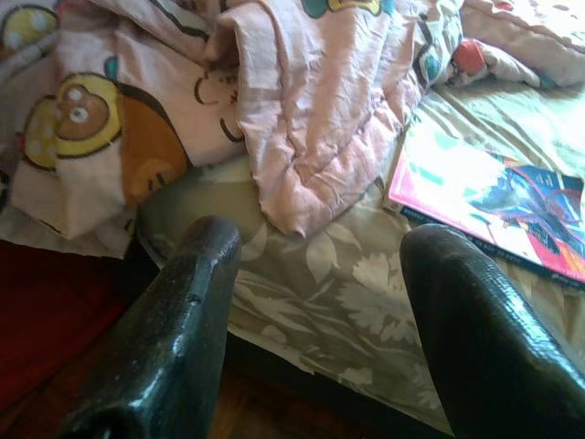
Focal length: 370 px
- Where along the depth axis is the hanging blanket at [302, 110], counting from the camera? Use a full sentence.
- In this image, the depth of the hanging blanket at [302, 110] is roughly 0.38 m.
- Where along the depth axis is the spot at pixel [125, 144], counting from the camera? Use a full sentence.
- In this image, the depth of the spot at pixel [125, 144] is roughly 0.33 m.
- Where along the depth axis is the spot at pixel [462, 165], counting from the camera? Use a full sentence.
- In this image, the depth of the spot at pixel [462, 165] is roughly 0.43 m.
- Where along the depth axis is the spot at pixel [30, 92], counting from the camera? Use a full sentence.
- In this image, the depth of the spot at pixel [30, 92] is roughly 0.35 m.
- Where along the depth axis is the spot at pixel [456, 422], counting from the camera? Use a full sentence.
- In this image, the depth of the spot at pixel [456, 422] is roughly 0.07 m.
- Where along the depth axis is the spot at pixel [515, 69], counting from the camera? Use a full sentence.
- In this image, the depth of the spot at pixel [515, 69] is roughly 0.58 m.
